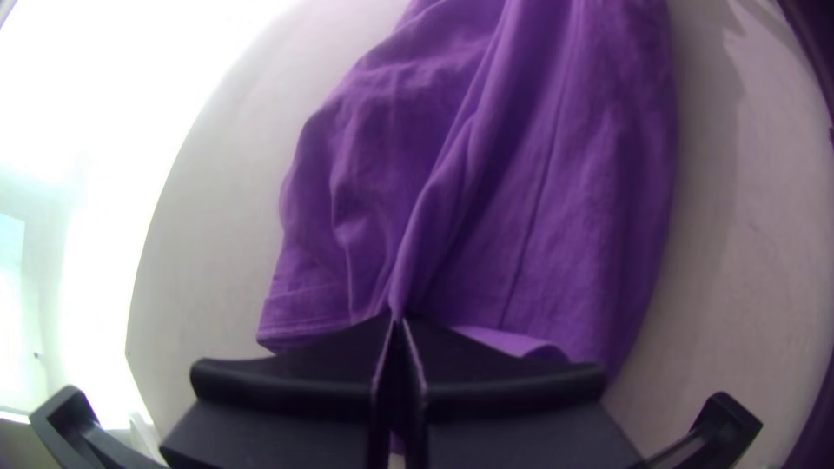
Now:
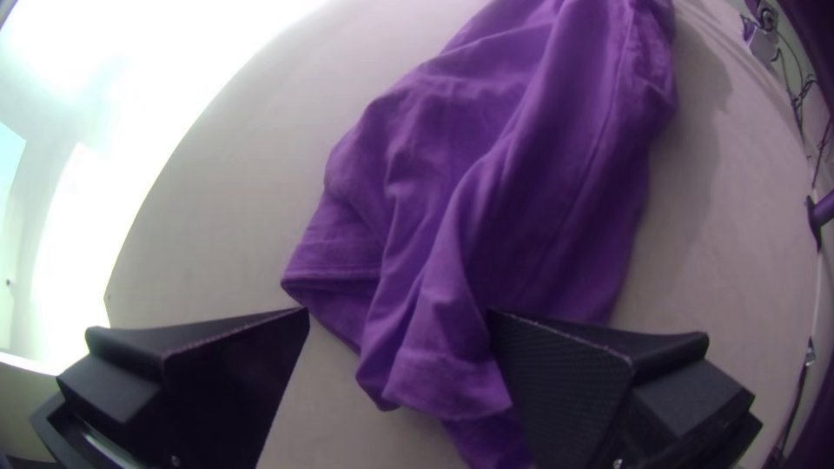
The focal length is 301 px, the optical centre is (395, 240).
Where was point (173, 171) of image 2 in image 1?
[158, 227]
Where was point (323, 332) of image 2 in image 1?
hidden
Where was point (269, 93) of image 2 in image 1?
[226, 130]
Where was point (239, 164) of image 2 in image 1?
[208, 213]
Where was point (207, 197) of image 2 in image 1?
[187, 252]
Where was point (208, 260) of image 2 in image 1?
[197, 316]
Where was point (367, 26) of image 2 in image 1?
[310, 33]
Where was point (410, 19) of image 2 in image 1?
[351, 13]
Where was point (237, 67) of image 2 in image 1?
[199, 107]
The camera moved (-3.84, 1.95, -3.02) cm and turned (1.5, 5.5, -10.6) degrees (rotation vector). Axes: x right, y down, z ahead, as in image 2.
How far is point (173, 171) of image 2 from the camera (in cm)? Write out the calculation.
Same point in image 1: (158, 227)
Lens distortion: too large to triangulate
Depth ≈ 28.9 cm
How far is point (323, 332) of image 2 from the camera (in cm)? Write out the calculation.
Same point in image 1: hidden, so can't triangulate
Depth ≈ 17.4 cm
